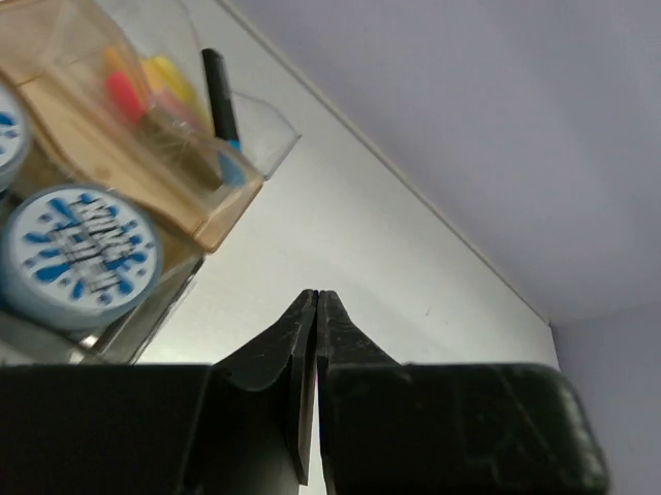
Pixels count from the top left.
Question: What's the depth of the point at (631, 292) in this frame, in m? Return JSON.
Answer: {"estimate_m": 0.77}

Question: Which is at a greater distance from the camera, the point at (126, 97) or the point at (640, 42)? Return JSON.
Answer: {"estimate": "point at (640, 42)"}

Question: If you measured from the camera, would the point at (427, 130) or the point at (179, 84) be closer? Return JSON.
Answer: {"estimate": "point at (179, 84)"}

